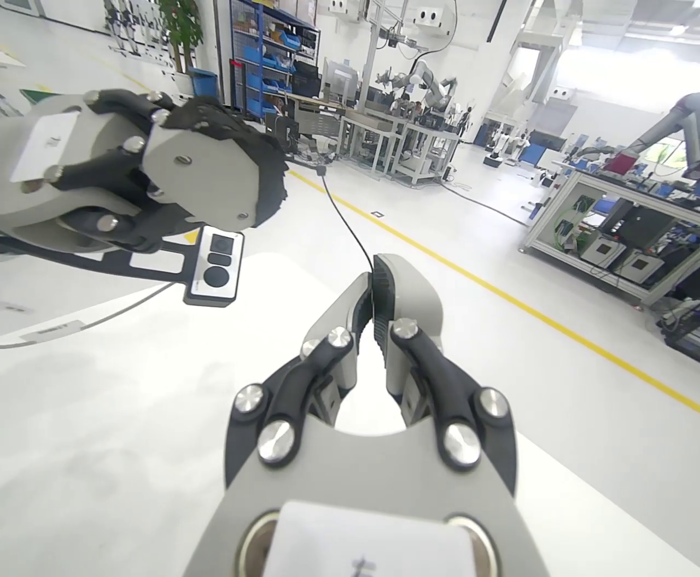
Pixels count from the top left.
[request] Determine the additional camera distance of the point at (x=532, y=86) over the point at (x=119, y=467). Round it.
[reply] 4.5 meters
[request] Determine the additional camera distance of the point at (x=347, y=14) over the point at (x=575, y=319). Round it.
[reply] 2.1 meters
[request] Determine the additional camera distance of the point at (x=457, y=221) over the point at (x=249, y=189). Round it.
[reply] 3.0 meters
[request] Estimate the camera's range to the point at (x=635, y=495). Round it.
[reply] 1.0 meters
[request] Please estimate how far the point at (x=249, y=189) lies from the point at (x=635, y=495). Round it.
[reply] 1.8 meters
